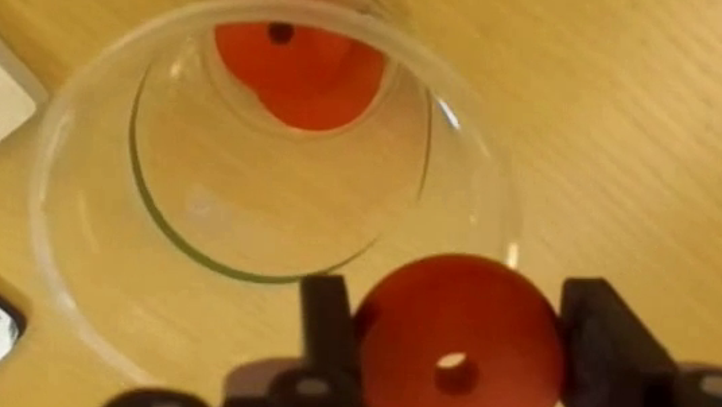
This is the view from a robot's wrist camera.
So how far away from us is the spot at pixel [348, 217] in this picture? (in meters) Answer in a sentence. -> It's roughly 0.309 metres from the lens.
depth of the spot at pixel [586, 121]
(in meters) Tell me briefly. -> 0.292 metres or so.
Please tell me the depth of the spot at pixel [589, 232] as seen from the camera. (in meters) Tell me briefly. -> Maybe 0.311 metres.
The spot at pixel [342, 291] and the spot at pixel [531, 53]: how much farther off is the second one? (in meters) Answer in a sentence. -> The spot at pixel [531, 53] is 0.123 metres farther back.
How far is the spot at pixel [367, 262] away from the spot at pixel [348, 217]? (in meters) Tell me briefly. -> Best guess: 0.017 metres.
